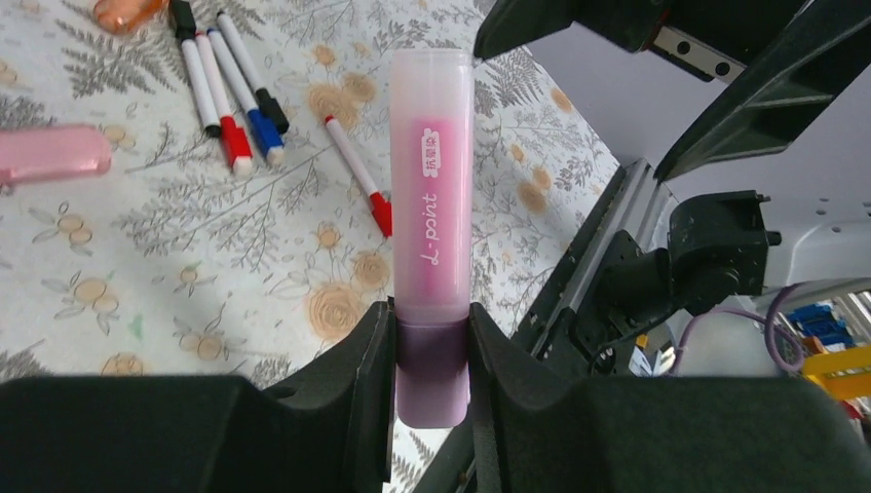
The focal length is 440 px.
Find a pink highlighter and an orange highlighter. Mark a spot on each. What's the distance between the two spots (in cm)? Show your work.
Pink highlighter: at (430, 72), depth ≈ 11.5 cm
Orange highlighter: at (119, 20), depth ≈ 27.0 cm
Offset across the image ≈ 21.7 cm
Depth offset = 27.0 − 11.5 = 15.5 cm
Straight-line distance = √(offset across the image² + depth offset²) = √(21.7² + 15.5²) = 26.7 cm
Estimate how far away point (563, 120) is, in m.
0.581
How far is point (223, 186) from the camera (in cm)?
27.3
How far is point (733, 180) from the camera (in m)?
0.639
